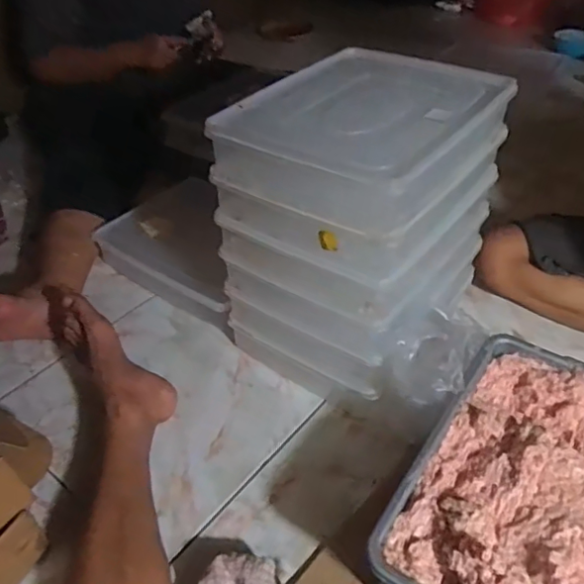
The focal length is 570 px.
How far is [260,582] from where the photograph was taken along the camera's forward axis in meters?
0.611

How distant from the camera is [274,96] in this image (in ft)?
2.508

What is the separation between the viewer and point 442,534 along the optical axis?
577 mm

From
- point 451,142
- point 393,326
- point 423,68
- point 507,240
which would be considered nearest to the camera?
point 451,142

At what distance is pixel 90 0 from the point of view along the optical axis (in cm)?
146.3

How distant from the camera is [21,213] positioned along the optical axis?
1.280 meters

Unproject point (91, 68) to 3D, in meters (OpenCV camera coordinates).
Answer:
(-0.550, -0.612, 1.567)

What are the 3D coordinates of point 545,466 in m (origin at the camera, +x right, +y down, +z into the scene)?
(0.279, 0.192, 0.627)

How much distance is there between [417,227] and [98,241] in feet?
2.194

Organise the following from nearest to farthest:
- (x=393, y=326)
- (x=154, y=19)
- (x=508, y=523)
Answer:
(x=508, y=523) → (x=393, y=326) → (x=154, y=19)

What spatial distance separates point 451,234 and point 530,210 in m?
0.609

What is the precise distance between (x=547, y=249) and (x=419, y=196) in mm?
412

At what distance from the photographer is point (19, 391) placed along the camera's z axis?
883 millimetres

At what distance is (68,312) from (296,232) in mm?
365

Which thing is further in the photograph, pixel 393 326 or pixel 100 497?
pixel 393 326

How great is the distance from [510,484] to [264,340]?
15.82 inches

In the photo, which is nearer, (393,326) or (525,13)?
(393,326)

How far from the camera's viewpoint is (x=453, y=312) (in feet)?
2.719

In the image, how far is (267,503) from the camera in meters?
0.732

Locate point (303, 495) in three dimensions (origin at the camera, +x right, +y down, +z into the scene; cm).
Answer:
(1.5, 26.3, 73.9)

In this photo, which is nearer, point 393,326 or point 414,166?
point 414,166

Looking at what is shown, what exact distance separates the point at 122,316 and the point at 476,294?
2.104 ft

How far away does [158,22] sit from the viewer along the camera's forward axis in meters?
1.586
